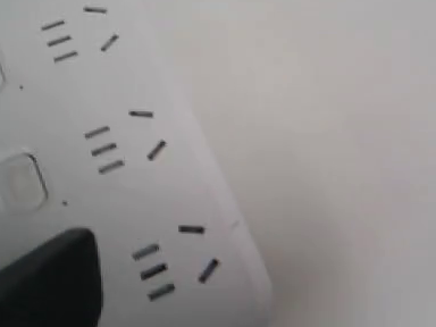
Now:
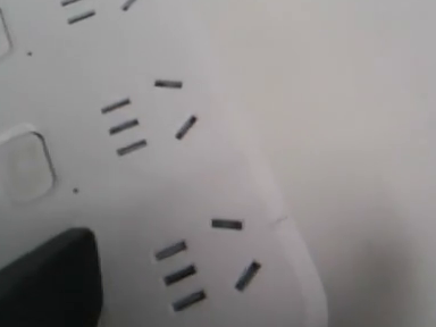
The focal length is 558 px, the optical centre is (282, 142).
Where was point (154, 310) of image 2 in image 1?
[133, 299]
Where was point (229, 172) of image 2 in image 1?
[193, 186]
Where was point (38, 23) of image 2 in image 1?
[27, 60]
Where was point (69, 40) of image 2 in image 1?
[56, 75]
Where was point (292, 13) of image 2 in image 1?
[243, 48]
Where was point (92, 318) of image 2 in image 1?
on the gripper
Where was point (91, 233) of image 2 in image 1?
on the gripper
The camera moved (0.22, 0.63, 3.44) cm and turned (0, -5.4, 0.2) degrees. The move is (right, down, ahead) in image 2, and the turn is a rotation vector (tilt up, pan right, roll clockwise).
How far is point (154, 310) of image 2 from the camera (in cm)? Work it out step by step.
In image 1: (133, 299)
Lens distortion: small
Corrected for the turn = (133, 299) rotated by (0, 5.4, -0.2) degrees = (189, 296)
Parallax in x = 189 − 154 = 35 px
Pixels from centre = 189 − 282 = -93 px
Depth = (focal length × move right − pixels from centre × move ahead) ÷ parallax = (558 × 0.22 − (-93) × 3.44) ÷ 35 = (122.76 − (-319.92)) ÷ 35 = 442.68 ÷ 35 = 12.6 cm
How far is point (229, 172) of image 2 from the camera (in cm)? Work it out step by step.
In image 1: (193, 186)
Lens distortion: small
Corrected for the turn = (193, 186) rotated by (0, 5.4, -0.2) degrees = (246, 186)
Parallax in x = 246 − 229 = 17 px
Pixels from centre = 246 − 282 = -36 px
Depth = (focal length × move right − pixels from centre × move ahead) ÷ parallax = (558 × 0.22 − (-36) × 3.44) ÷ 17 = (122.76 − (-123.84)) ÷ 17 = 246.6 ÷ 17 = 14.5 cm
